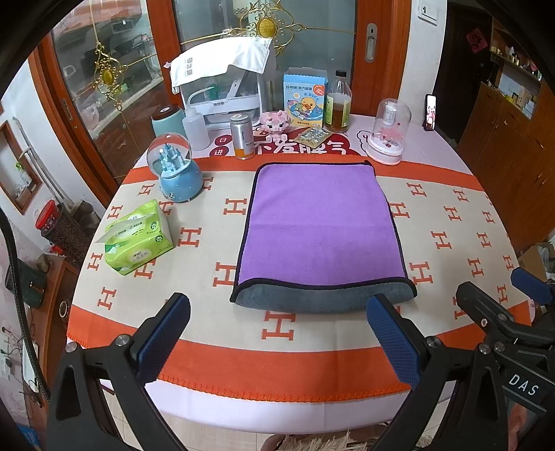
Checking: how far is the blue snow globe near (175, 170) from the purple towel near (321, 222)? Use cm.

31.5 cm

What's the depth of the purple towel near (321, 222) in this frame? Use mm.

396 mm

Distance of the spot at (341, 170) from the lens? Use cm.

47.4 cm

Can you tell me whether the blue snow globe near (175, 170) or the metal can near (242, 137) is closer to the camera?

the blue snow globe

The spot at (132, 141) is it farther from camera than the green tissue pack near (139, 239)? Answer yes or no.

yes

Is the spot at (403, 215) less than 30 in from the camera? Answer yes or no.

yes

